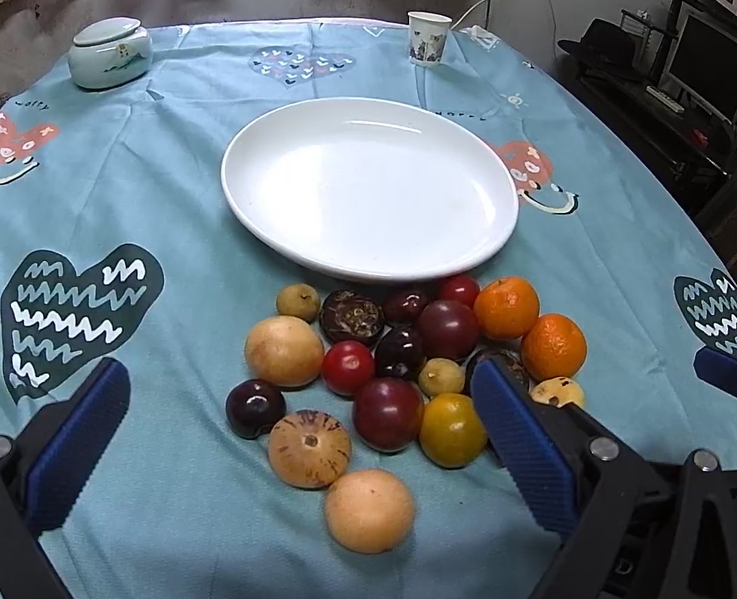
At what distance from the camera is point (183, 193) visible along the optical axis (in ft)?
1.11

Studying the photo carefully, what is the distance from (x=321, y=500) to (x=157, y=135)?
0.40 meters

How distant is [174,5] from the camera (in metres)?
0.92

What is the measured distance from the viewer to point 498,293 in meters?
0.26

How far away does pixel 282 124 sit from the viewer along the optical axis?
1.260ft

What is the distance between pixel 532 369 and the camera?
259 mm

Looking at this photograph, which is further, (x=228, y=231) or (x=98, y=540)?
(x=228, y=231)

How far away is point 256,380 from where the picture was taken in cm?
22.3

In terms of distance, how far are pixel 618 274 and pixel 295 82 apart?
465 millimetres

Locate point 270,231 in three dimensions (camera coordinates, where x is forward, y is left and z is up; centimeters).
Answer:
(31.2, 7.4, 5.2)

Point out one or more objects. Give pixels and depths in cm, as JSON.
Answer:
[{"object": "pale round fruit", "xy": [370, 510], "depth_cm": 18.0}, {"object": "lidded white pot", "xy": [109, 53], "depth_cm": 42.3}, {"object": "large white plate", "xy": [367, 188], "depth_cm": 36.8}, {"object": "paper cup", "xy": [429, 37], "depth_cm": 56.7}]

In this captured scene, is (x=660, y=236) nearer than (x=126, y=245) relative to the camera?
No

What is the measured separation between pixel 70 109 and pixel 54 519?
0.57m

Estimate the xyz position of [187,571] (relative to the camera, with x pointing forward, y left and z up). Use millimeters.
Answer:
(164, 81, -140)

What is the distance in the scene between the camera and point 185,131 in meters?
0.40

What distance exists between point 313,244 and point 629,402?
0.890ft

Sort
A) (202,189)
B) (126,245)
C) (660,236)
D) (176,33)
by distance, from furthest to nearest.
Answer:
(176,33) → (660,236) → (202,189) → (126,245)

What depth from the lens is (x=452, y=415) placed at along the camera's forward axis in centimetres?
21.6
